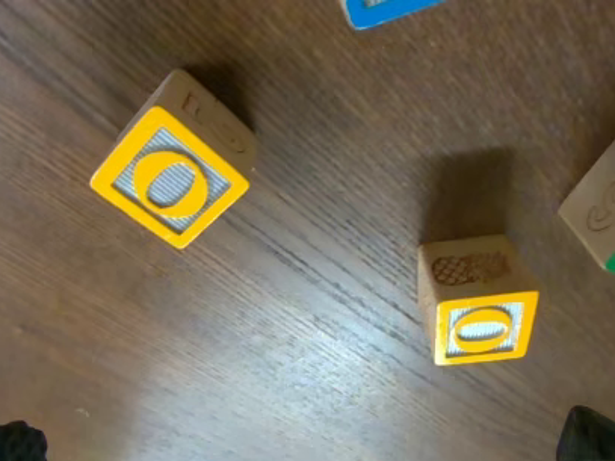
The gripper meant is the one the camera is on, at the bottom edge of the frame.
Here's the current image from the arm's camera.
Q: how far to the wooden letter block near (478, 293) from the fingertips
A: 84 millimetres, roughly.
